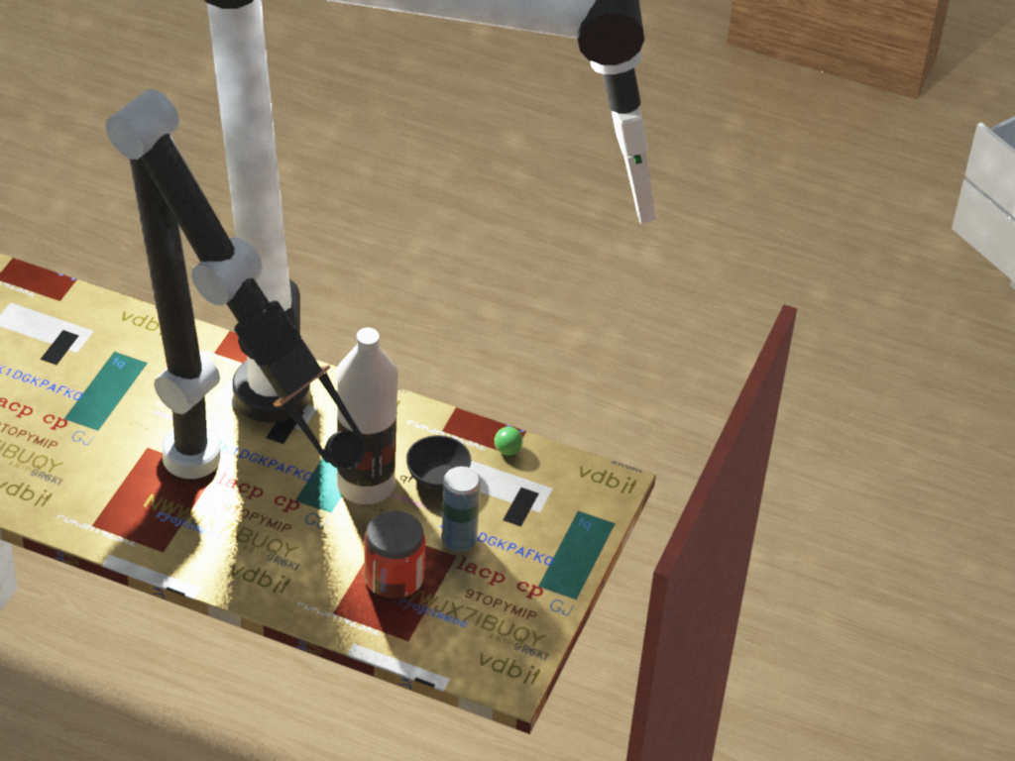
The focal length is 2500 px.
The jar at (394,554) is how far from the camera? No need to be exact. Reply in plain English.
The jar at (394,554) is at a depth of 3.5 metres.
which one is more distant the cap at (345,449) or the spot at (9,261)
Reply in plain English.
Between the spot at (9,261) and the cap at (345,449), the one that lies farther from the camera is the spot at (9,261).
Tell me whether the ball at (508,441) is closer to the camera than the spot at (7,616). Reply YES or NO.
YES
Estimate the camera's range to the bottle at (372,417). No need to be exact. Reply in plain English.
The estimated depth of the bottle at (372,417) from the camera is 3.6 metres.
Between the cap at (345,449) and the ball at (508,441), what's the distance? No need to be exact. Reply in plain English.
The Euclidean distance from the cap at (345,449) to the ball at (508,441) measures 0.4 metres.
